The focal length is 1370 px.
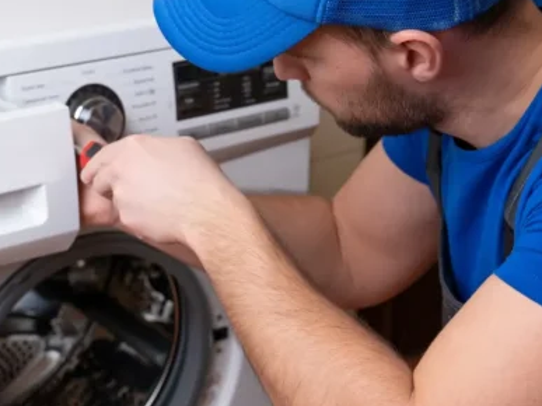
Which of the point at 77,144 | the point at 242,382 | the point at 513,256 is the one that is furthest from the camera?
the point at 242,382

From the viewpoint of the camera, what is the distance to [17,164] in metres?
1.33

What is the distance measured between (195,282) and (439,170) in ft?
1.26

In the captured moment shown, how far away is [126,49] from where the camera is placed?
4.99ft

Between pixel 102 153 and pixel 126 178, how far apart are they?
0.19ft

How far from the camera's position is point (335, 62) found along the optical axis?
3.99 feet

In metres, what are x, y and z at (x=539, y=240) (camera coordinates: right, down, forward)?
(0.22, 0.03, 1.10)

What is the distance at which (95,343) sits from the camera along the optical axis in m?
1.78

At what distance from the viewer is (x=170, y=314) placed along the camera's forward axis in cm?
175

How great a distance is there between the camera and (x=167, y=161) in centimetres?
130

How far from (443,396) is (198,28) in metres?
0.40

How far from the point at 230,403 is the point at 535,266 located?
772 millimetres

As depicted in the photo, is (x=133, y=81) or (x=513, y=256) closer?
(x=513, y=256)

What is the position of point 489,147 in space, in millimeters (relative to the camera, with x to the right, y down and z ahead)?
(206, -52, 1282)

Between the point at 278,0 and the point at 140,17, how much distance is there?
1.38ft

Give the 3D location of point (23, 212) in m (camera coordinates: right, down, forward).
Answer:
(-0.25, 0.01, 1.37)

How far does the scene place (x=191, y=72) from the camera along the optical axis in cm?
158

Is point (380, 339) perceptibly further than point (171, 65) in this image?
No

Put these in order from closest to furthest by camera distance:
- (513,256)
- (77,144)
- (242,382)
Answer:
(513,256), (77,144), (242,382)

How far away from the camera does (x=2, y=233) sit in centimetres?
136

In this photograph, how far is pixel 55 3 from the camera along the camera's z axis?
1.61m

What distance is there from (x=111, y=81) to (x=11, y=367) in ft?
1.38
